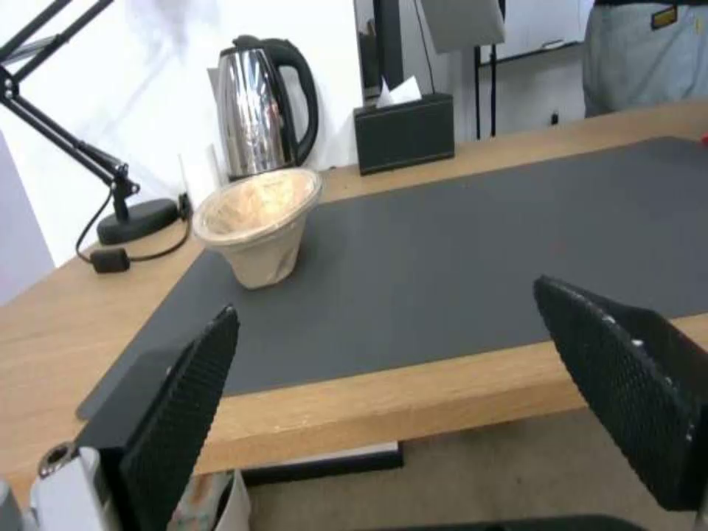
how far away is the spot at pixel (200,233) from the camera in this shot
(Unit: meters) 0.357 metres
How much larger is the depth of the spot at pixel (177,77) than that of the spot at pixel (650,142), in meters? 0.203 metres
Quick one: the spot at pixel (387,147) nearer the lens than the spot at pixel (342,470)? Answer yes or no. yes
